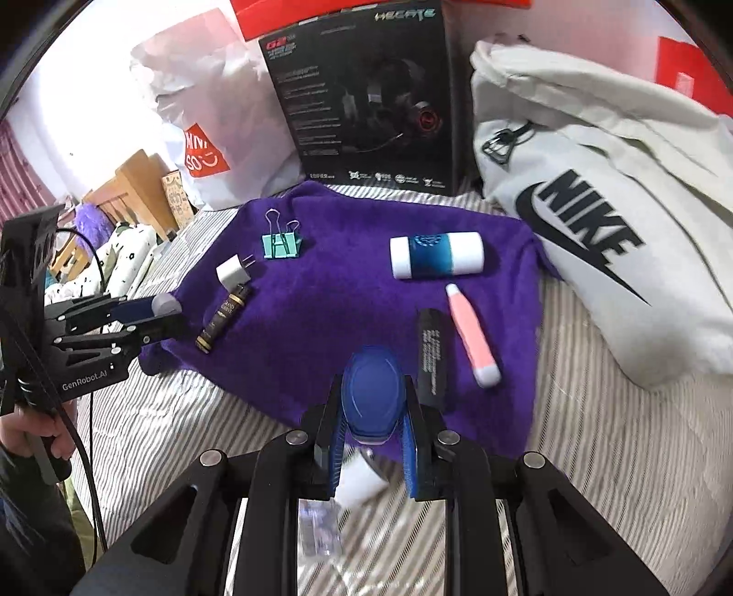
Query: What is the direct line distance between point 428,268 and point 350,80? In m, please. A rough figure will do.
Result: Around 0.22 metres.
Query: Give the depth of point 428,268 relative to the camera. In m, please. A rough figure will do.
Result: Around 0.22 metres.
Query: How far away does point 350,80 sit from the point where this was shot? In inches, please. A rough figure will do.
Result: Around 9 inches.
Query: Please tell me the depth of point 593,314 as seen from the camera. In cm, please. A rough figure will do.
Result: Around 18 centimetres.
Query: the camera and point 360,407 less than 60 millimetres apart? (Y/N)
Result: N.
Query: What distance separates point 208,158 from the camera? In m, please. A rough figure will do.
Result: Around 0.28 metres.
